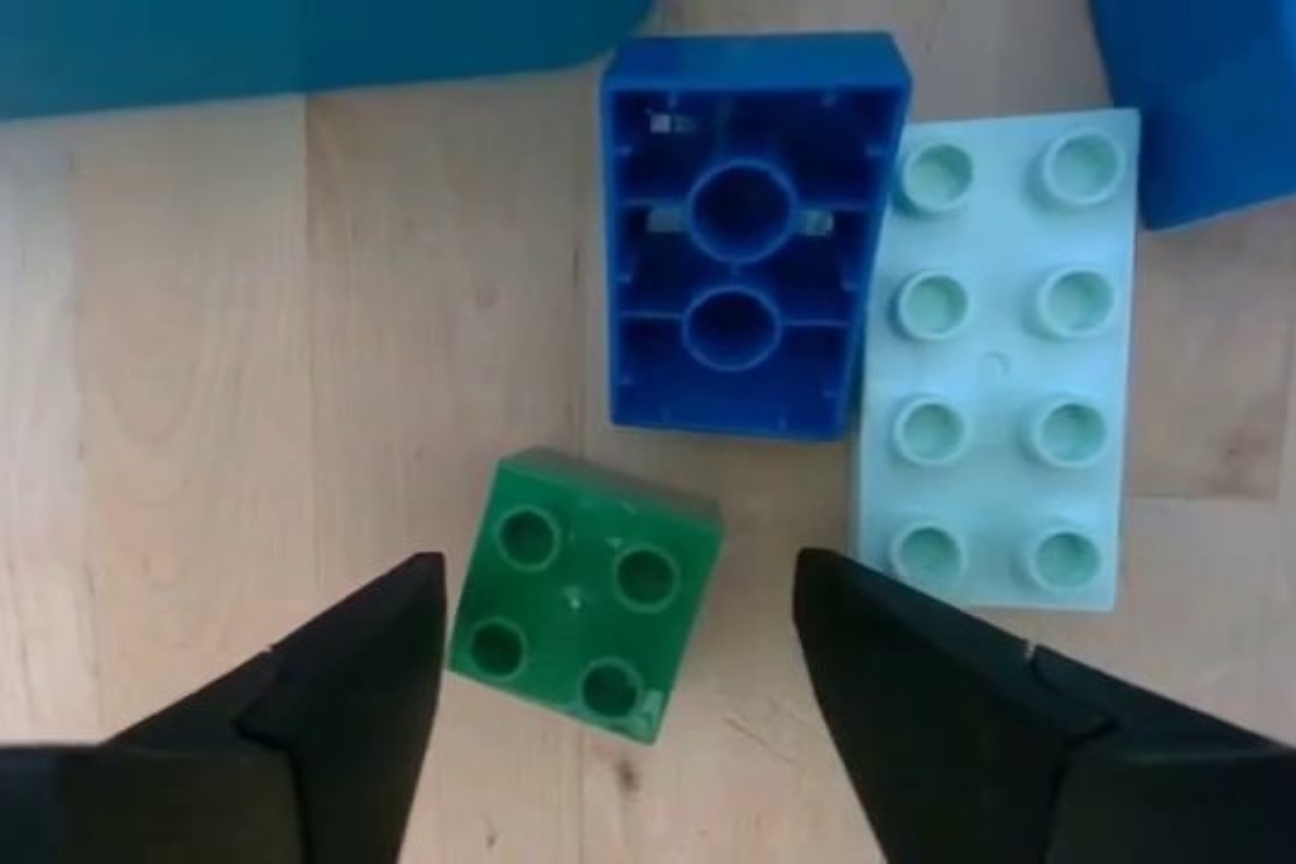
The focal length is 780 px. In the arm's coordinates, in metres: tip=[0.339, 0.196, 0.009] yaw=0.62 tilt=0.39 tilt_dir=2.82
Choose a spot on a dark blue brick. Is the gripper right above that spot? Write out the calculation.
Dark blue brick: pixel (754, 234)
Spot straight below the gripper: (615, 575)
Error right in the picture ≈ 0.019 m
Error up in the picture ≈ 0.044 m
Picture right, in the arm's axes = (cos(yaw), sin(yaw)) = (cos(0.62), sin(0.62)) = (0.814, 0.581)
Picture up, in the arm's axes = (-sin(yaw), cos(yaw)) = (-0.581, 0.814)
Move = error right × picture right + error up × picture up = 0.019 × (0.814, 0.581) + 0.044 × (-0.581, 0.814) = (-0.010, 0.047) m
Goal = tip + move = (0.339, 0.196) + (-0.010, 0.047) = (0.329, 0.243) m
Length of the move = √((-0.010)² + 0.047²) = 0.048 m
Lined up (within 0.02 m)? 0.048 ≥ 0.02, so no
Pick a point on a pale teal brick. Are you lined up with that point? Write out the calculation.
Pale teal brick: pixel (999, 361)
Spot straight below the gripper: (615, 575)
Error right in the picture ≈ 0.049 m
Error up in the picture ≈ 0.029 m
Picture right, in the arm's axes = (cos(yaw), sin(yaw)) = (cos(0.62), sin(0.62)) = (0.814, 0.581)
Picture up, in the arm's axes = (-sin(yaw), cos(yaw)) = (-0.581, 0.814)
Move = error right × picture right + error up × picture up = 0.049 × (0.814, 0.581) + 0.029 × (-0.581, 0.814) = (0.023, 0.052) m
Goal = tip + move = (0.339, 0.196) + (0.023, 0.052) = (0.362, 0.248) m
Length of the move = √(0.023² + 0.052²) = 0.057 m
Lined up (within 0.02 m)? 0.057 ≥ 0.02, so no
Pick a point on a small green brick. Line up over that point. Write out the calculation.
Small green brick: pixel (582, 596)
Spot straight below the gripper: (615, 575)
Error right in the picture ≈ -0.003 m
Error up in the picture ≈ -0.001 m
Picture right, in the arm's axes = (cos(yaw), sin(yaw)) = (cos(0.62), sin(0.62)) = (0.814, 0.581)
Picture up, in the arm's axes = (-sin(yaw), cos(yaw)) = (-0.581, 0.814)
Move = error right × picture right + error up × picture up = -0.003 × (0.814, 0.581) + (-0.001) × (-0.581, 0.814) = (-0.002, -0.003) m
Goal = tip + move = (0.339, 0.196) + (-0.002, -0.003) = (0.337, 0.193) m
Length of the move = √((-0.002)² + (-0.003)²) = 0.004 m
Lined up already (within 0.02 m)? 0.004 < 0.02, so yes
